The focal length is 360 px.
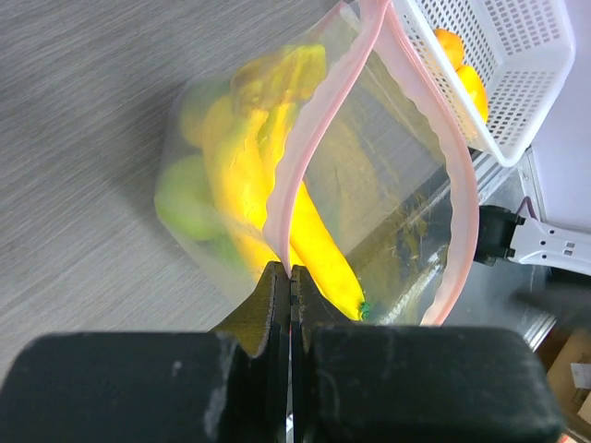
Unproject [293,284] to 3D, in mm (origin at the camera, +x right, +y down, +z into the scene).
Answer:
(-1, 20, 117)

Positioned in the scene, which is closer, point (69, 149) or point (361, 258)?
point (69, 149)

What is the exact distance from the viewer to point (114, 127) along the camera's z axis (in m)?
0.37

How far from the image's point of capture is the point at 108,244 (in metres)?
0.38

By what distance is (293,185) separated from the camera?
0.394 ft

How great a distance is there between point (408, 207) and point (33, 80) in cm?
49.3

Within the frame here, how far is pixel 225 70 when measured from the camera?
411 mm

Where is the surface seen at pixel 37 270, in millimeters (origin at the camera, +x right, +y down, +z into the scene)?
(-256, 47, 354)

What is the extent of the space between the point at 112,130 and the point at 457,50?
0.47 m

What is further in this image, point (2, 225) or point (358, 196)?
point (358, 196)

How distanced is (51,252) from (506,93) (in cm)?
71.5

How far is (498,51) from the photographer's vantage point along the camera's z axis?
0.64 metres

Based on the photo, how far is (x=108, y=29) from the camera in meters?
0.35

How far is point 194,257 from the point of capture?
0.43 metres

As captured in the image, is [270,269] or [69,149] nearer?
[270,269]

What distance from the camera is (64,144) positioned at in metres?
0.35

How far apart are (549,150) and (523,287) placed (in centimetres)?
32.2
